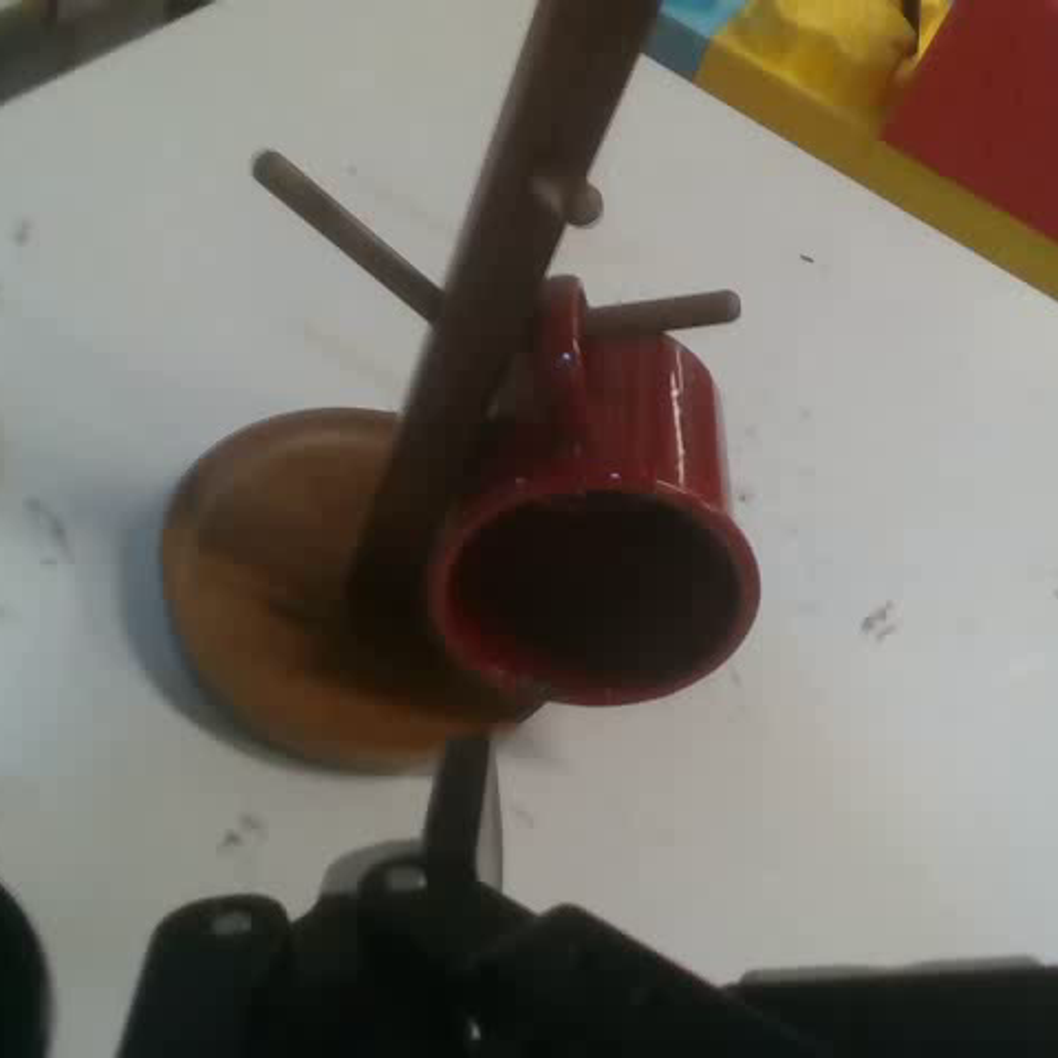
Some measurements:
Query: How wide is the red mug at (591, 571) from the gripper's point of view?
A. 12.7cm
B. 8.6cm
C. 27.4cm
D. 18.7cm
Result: B. 8.6cm
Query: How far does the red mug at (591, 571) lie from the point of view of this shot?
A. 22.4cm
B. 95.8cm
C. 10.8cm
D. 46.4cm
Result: D. 46.4cm
